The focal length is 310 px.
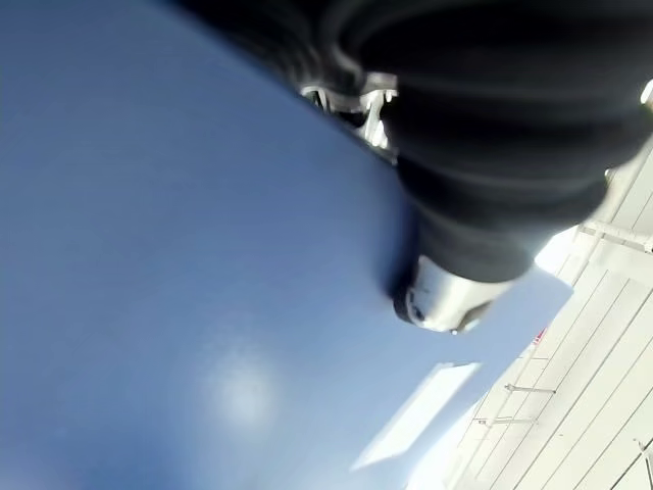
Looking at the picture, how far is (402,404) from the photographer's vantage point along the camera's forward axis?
11.5cm

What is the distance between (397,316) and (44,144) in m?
0.08

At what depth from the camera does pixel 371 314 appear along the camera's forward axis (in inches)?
3.24

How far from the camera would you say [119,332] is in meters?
0.06

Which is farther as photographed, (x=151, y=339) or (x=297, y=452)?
(x=297, y=452)

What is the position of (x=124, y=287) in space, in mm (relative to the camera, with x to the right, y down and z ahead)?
(-37, 6, 55)

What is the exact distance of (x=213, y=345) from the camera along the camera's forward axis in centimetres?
6.9

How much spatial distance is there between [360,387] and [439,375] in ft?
0.11

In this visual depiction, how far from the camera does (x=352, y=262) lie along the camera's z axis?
0.07 meters

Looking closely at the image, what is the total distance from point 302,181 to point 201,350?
0.144ft

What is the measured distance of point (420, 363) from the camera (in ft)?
0.34

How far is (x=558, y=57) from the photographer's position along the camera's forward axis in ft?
0.11

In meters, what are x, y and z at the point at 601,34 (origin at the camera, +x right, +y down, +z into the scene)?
(0.028, -0.023, 0.032)

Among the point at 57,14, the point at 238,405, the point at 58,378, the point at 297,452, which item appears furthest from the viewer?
the point at 297,452

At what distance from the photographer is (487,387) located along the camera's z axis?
13.6 centimetres

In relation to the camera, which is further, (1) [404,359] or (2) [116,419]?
(1) [404,359]

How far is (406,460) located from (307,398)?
101mm

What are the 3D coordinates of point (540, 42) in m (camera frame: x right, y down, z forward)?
(0.022, -0.023, 0.033)

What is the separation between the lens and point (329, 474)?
0.440ft

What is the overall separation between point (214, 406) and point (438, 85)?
0.09 metres

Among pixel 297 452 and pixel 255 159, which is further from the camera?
pixel 297 452

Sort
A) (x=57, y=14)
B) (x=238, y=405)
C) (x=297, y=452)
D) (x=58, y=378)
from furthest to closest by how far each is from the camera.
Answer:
(x=297, y=452)
(x=238, y=405)
(x=58, y=378)
(x=57, y=14)

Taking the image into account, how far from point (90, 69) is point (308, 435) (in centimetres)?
11.3
